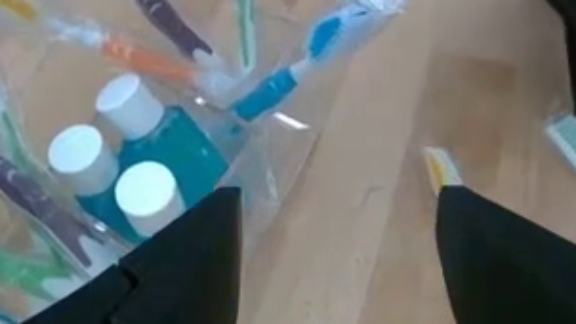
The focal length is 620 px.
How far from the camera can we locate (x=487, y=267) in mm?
88

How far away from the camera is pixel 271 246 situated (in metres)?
0.314

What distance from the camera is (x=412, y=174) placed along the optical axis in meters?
0.325

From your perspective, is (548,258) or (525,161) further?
(525,161)

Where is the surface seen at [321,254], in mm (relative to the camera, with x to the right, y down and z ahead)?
(16, 45, 310)

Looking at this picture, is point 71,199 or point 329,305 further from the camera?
point 329,305

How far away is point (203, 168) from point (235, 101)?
3.2 cm

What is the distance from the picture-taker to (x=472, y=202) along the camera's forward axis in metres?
0.099

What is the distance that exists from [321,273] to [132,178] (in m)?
0.111

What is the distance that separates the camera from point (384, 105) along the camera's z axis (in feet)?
1.142

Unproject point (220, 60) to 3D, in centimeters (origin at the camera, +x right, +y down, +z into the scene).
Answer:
(-3.3, -4.9, 29.3)

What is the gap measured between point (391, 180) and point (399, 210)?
0.018 m

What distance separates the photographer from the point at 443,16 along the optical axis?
0.375 metres

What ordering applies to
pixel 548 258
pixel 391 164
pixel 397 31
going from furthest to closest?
pixel 397 31
pixel 391 164
pixel 548 258

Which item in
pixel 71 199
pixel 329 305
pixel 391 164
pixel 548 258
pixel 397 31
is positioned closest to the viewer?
pixel 548 258

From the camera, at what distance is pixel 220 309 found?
89 mm

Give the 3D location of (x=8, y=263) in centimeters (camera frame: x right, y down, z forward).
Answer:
(-10.1, 3.7, 22.6)

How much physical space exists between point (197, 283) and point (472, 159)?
0.898ft

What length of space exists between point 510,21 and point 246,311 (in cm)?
22.8

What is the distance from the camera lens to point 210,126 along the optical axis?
278mm

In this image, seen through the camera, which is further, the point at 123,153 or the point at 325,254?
the point at 325,254

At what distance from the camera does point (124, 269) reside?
2.97 inches

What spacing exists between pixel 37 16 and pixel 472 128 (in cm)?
22.6
